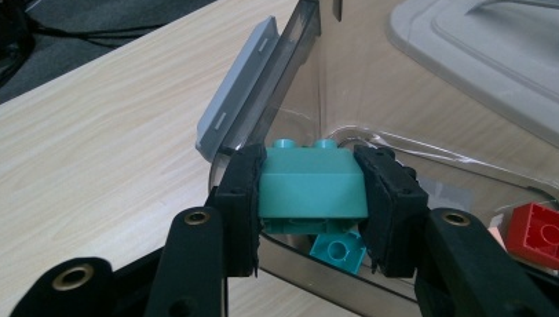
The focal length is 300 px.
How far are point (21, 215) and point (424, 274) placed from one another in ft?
1.059

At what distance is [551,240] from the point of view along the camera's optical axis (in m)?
0.190

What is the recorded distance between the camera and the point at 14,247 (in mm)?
249

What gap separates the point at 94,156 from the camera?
281 millimetres

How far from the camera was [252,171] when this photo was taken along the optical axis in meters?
0.087

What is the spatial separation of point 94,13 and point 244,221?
1.704 metres

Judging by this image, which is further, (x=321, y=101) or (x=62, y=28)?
(x=62, y=28)

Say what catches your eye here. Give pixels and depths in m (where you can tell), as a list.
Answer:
- clear bin (349, 79)
- grey latch (238, 87): 0.155 m
- red block (547, 233): 0.192 m
- smaller teal block (339, 246): 0.200 m

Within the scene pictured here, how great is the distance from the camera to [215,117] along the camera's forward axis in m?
0.144

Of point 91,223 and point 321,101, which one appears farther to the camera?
point 91,223

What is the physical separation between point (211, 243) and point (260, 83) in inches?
3.72

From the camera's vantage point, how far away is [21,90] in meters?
1.206

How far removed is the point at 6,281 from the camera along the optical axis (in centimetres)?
23.7

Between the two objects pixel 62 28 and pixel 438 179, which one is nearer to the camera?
pixel 438 179

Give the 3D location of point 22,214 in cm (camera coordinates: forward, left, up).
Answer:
(26.2, 22.4, -4.9)

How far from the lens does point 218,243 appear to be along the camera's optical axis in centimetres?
6.2

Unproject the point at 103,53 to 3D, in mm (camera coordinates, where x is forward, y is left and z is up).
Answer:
(1252, 739, 444)

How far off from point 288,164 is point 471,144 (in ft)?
0.708
